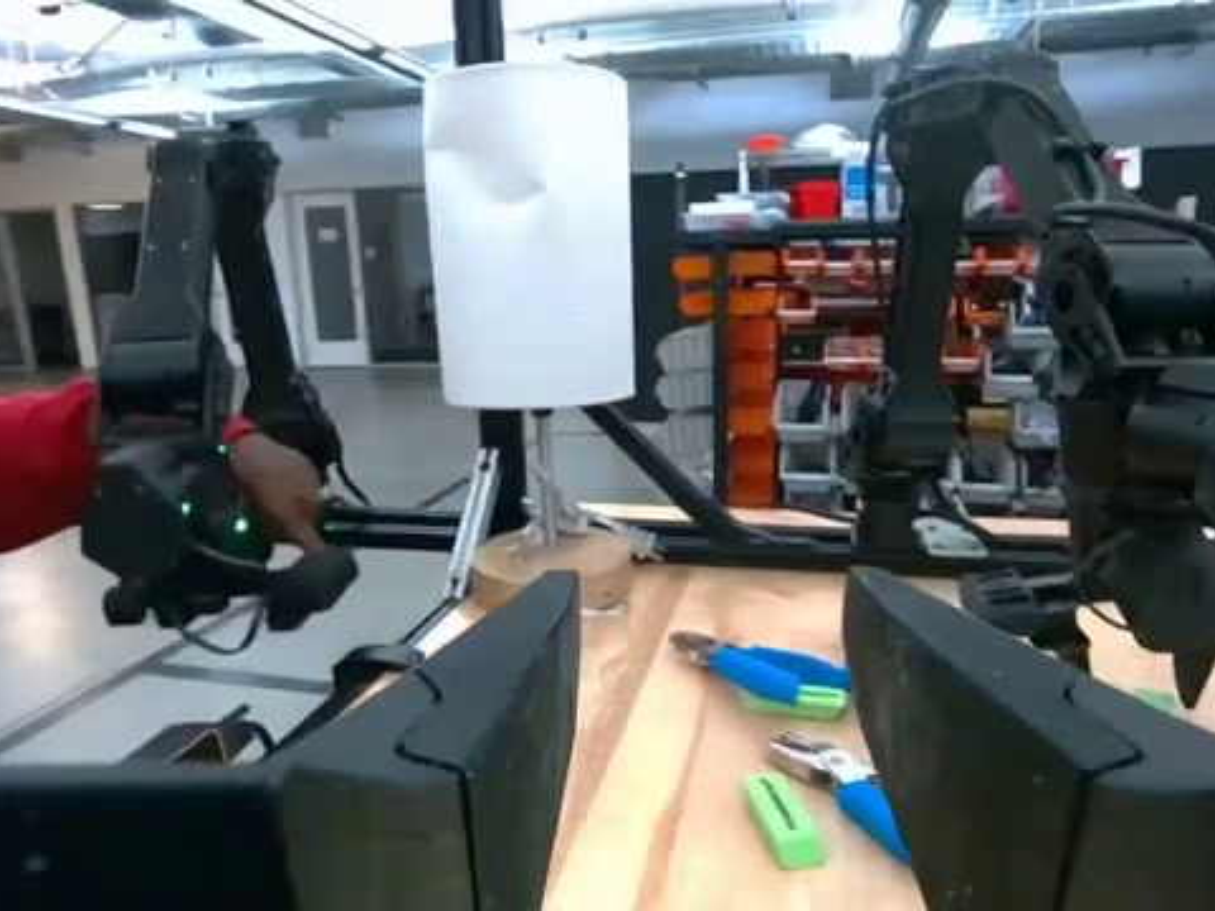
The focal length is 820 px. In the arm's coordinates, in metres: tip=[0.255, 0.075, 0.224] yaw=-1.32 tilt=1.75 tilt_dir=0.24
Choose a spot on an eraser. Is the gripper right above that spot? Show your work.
Eraser: pixel (793, 838)
Where the gripper would land: below the picture
Error right in the picture ≈ 0.056 m
Error up in the picture ≈ 0.241 m
Picture right, in the arm's axes = (cos(yaw), sin(yaw)) = (cos(-1.32), sin(-1.32)) = (0.248, -0.969)
Picture up, in the arm's axes = (-sin(yaw), cos(yaw)) = (0.969, 0.248)
Move = error right × picture right + error up × picture up = 0.056 × (0.248, -0.969) + 0.241 × (0.969, 0.248) = (0.247, 0.006) m
Target = tip + move = (0.255, 0.075) + (0.247, 0.006) = (0.502, 0.081) m
Distance to move = √(0.247² + 0.006²) = 0.247 m
Lined up (within 0.02 m)? 0.247 ≥ 0.02, so no
